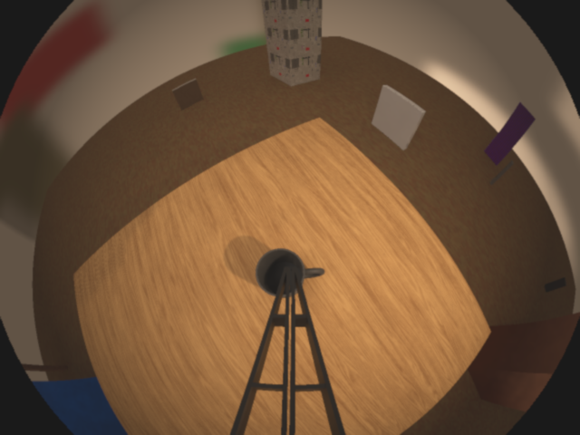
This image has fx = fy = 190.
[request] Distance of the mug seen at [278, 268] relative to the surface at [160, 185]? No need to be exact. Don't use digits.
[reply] One hundred fifty-five centimetres
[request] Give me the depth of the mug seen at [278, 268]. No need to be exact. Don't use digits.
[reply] Thirty-eight centimetres
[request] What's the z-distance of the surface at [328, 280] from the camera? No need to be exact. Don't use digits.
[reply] Thirty-seven centimetres
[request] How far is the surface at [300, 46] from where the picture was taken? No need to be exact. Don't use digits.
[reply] One hundred fifty-one centimetres
